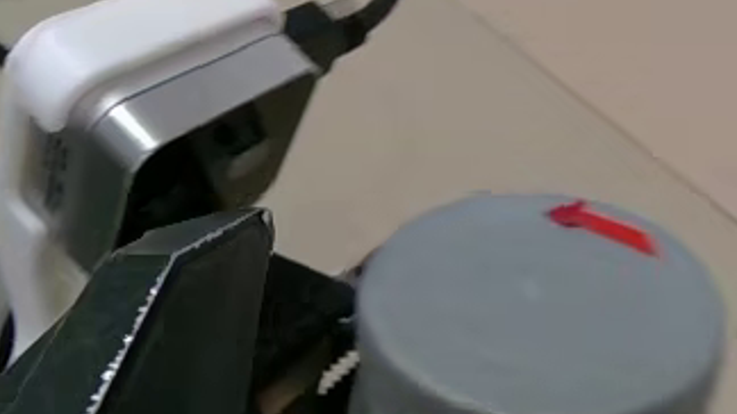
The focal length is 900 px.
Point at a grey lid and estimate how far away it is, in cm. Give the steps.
Location: (533, 344)
Edge pixels: (358, 333), (722, 333)
Span in pixels = 722 − 358 = 364 px
Actual span ≈ 4.2 cm
Depth = focal length × actual span ÷ span in pixels = 900 × 4.2 ÷ 364 = 10.4 cm
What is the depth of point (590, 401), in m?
0.10
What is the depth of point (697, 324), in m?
0.10
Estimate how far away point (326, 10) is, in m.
0.17
